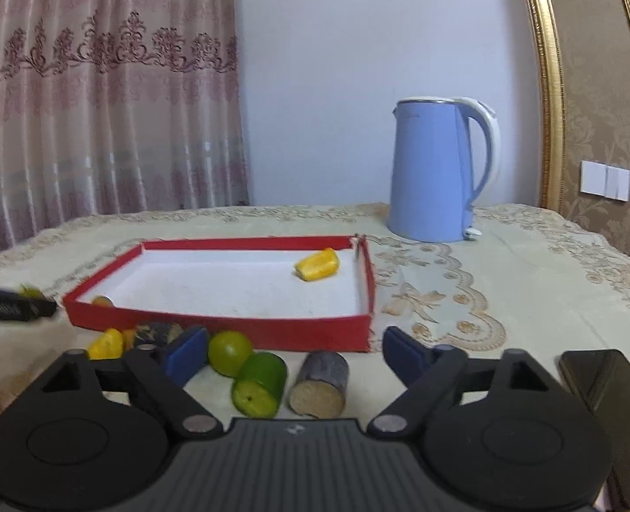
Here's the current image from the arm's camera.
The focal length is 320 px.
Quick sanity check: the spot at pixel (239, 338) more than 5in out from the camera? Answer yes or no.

yes

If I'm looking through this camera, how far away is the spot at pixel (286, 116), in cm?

Looks like 131.7cm.

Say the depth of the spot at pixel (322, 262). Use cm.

Depth: 37.5cm.

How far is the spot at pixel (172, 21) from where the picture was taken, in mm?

The camera is 1007mm from the spot at pixel (172, 21).

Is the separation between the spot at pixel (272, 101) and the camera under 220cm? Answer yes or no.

yes

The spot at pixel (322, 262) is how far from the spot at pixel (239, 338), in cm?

Somewhere around 16.6cm.

